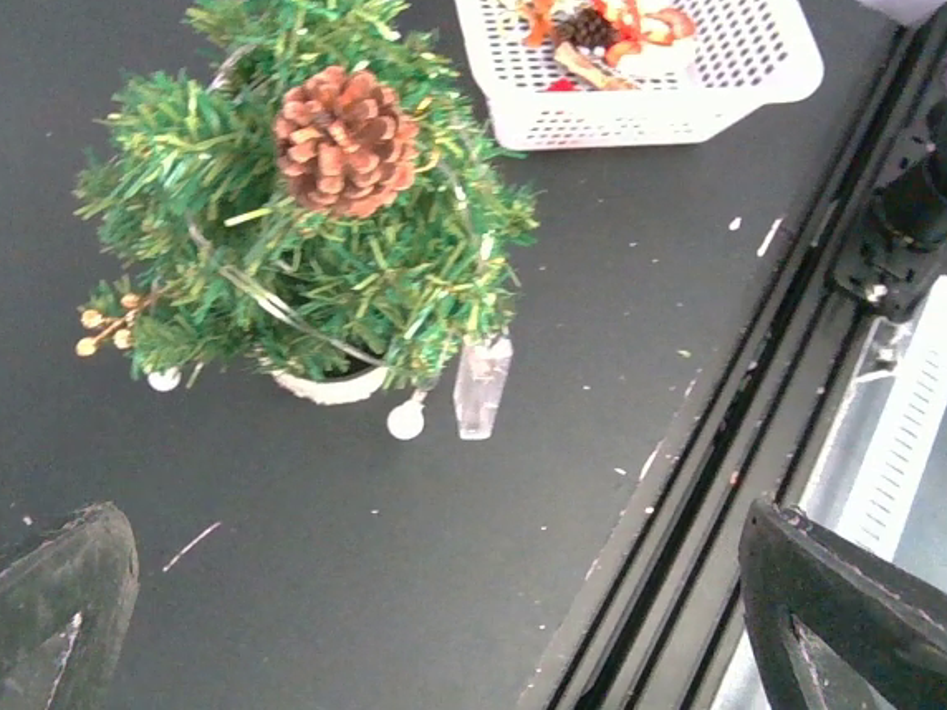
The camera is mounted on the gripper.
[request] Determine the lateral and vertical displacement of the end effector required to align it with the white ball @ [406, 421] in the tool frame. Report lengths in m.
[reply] Left: 0.026 m, then down: 0.183 m.
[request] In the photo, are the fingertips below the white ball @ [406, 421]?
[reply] Yes.
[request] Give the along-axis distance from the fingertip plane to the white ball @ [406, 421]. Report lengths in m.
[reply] Approx. 0.295 m.
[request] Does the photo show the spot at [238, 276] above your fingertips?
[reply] Yes.
